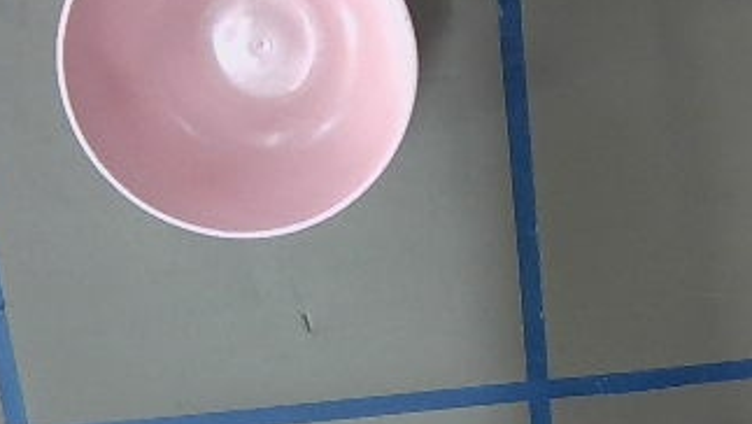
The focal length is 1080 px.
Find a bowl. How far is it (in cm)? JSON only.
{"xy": [240, 61], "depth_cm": 45.0}
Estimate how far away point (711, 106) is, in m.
0.470
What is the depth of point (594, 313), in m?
0.490
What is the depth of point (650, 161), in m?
0.475
